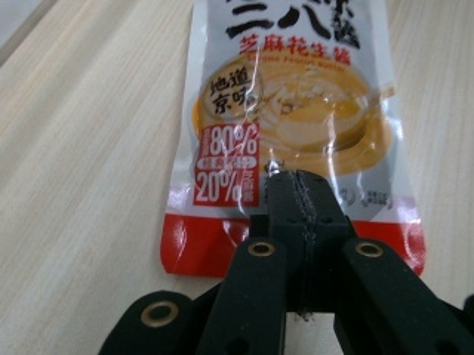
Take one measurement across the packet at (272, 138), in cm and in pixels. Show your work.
Actual size: about 9.0 cm
Edges: (179, 138), (402, 138)
Apparent size = 402 - 179 = 223 px
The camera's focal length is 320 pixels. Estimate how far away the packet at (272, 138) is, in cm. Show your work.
Depth = focal length * actual size / apparent size = 320 * 9.0 / 223 = 12.9 cm
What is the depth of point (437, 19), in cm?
16.9
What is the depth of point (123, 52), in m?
0.139
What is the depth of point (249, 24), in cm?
13.0
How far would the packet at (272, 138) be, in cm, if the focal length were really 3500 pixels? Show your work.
Depth = focal length * actual size / apparent size = 3500 * 9.0 / 223 = 141.3 cm
